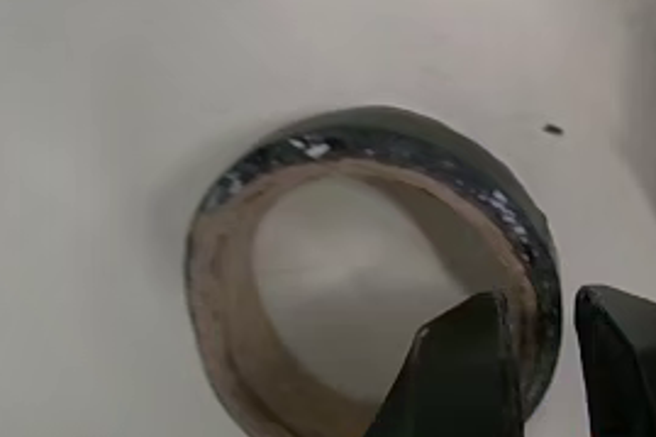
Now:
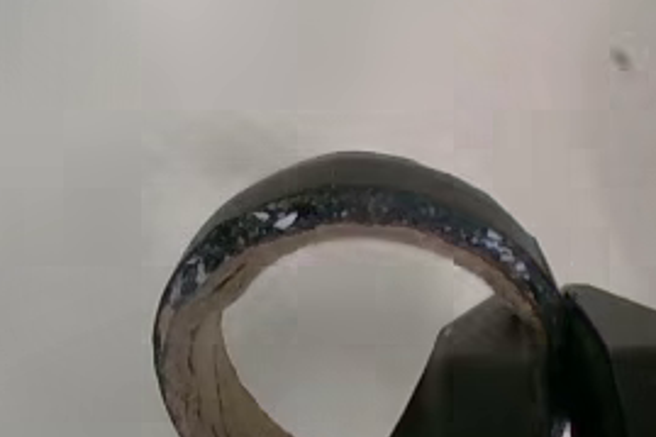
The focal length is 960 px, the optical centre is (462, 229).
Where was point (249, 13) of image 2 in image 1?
[137, 116]
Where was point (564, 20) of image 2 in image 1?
[477, 95]
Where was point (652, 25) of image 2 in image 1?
[577, 92]
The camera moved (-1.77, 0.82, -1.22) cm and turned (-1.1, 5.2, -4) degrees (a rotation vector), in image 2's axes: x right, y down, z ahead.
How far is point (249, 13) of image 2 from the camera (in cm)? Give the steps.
Match in image 1: (137, 116)
Lens distortion: small
Corrected for the turn = (137, 116) rotated by (1.1, -5.2, 4) degrees = (45, 66)
Shift in x = 45 - 249 = -204 px
Pixels from centre = 45 - 462 = -417 px
Depth = (focal length * move right - pixels from centre * move ahead) / shift = (960 * (-1.77) - (-417) * (-1.22)) / (-204) = (-1699.2 - 508.74) / (-204) = -2207.94 / (-204) = 10.8 cm
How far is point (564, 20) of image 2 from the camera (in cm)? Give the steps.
Match in image 1: (477, 95)
Lens distortion: small
Corrected for the turn = (477, 95) rotated by (1.1, -5.2, 4) degrees = (400, 74)
Shift in x = 400 - 564 = -164 px
Pixels from centre = 400 - 462 = -62 px
Depth = (focal length * move right - pixels from centre * move ahead) / shift = (960 * (-1.77) - (-62) * (-1.22)) / (-164) = (-1699.2 - 75.64) / (-164) = -1774.84 / (-164) = 10.8 cm
